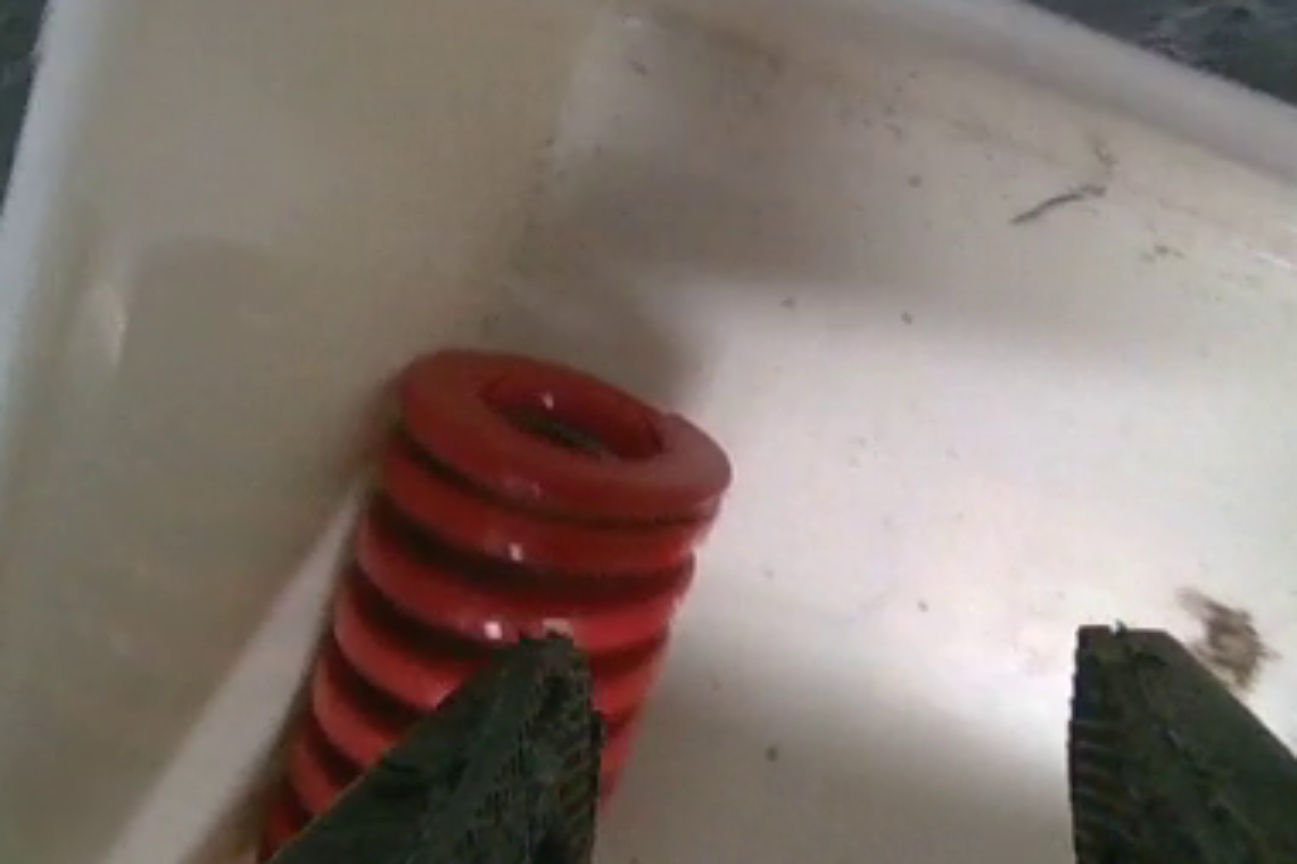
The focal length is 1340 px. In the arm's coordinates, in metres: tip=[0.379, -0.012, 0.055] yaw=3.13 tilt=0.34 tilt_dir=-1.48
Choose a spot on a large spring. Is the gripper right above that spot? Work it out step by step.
Large spring: at (506, 572)
Going straight down, the gripper lands at: (869, 576)
Error right in the picture ≈ -0.030 m
Error up in the picture ≈ 0.008 m
Picture right, in the arm's axes = (cos(yaw), sin(yaw)) = (cos(3.13), sin(3.13)) = (-1.000, 0.012)
Picture up, in the arm's axes = (-sin(yaw), cos(yaw)) = (-0.012, -1.000)
Move = error right · picture right + error up · picture up = -0.030 · (-1.000, 0.012) + 0.008 · (-0.012, -1.000) = (0.030, -0.008) m
New position = tip + move = (0.379, -0.012) + (0.030, -0.008) = (0.409, -0.020) m
Length of the move = √(0.030² + (-0.008)²) = 0.031 m
Lined up (within 0.02 m)? 0.031 ≥ 0.02, so no
